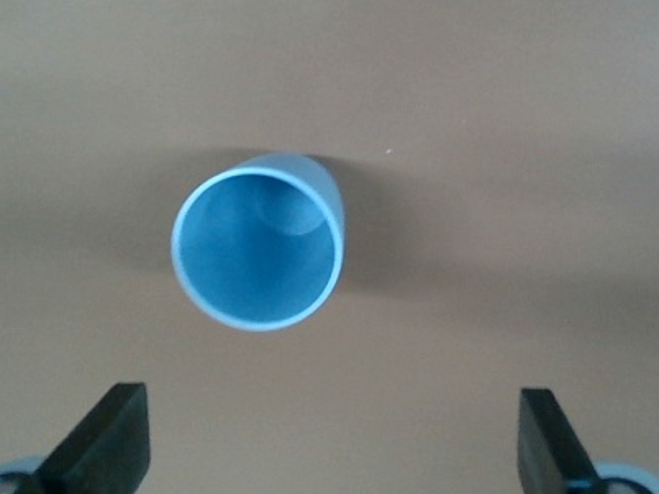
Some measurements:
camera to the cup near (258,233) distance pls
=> 0.385 m.
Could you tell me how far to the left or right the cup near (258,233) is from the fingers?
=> 0.062 m to the left.
